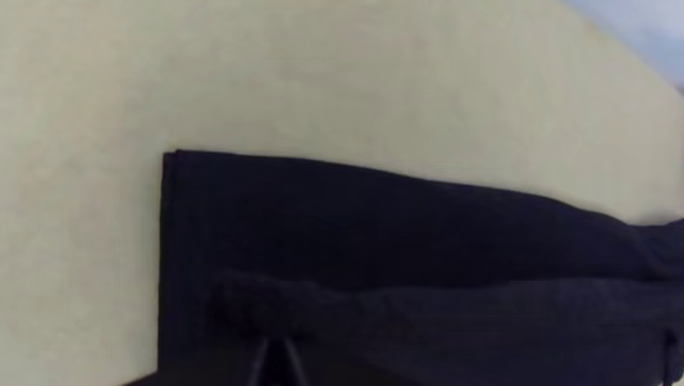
Of point (x=338, y=157) and point (x=159, y=68), which sits deeper in the scene?
Answer: point (x=338, y=157)
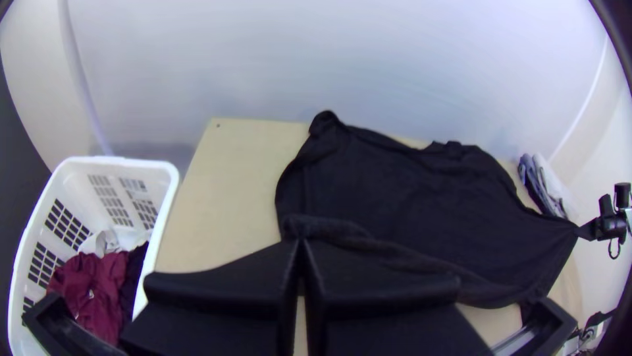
Of point (x=305, y=59) and point (x=467, y=248), which sits deeper in the scene?
Answer: point (x=305, y=59)
